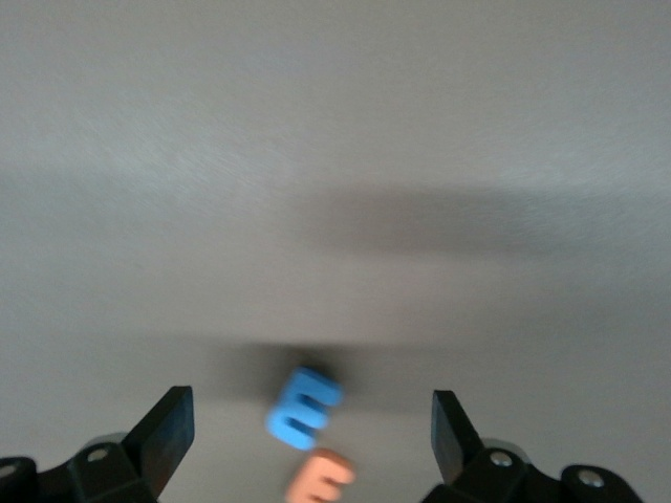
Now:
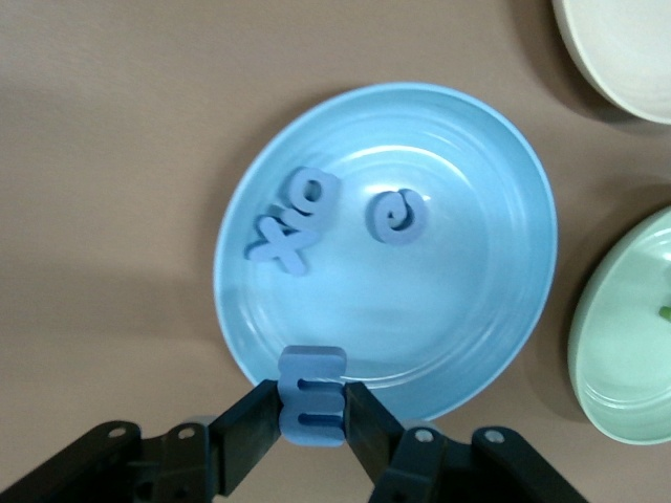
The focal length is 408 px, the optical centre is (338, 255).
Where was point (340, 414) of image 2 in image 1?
moved
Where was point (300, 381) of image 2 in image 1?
moved
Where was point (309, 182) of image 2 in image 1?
out of view
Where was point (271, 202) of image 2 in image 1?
out of view
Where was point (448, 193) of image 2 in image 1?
out of view
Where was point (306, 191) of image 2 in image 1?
out of view
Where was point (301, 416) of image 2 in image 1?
moved
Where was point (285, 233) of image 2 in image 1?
out of view
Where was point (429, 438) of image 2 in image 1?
on the gripper
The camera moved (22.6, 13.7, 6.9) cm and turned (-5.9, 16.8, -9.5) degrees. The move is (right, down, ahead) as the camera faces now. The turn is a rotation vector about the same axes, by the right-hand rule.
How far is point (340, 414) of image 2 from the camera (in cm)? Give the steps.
In image 1: it moved, so can't triangulate
Depth ≈ 14.6 cm
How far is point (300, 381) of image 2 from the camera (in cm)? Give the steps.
In image 1: it moved, so can't triangulate
Depth ≈ 14.6 cm
